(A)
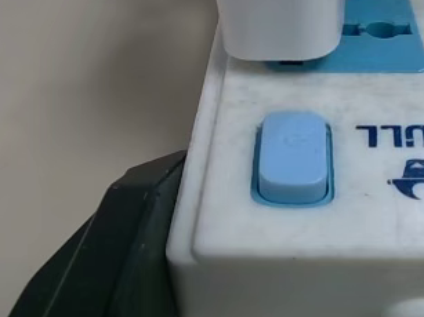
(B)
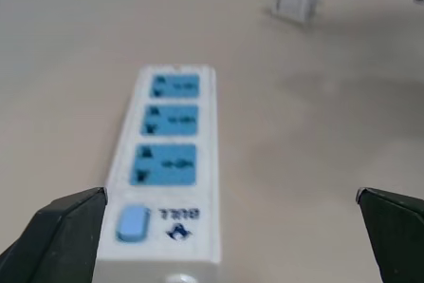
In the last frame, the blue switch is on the left.
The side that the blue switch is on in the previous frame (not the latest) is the right.
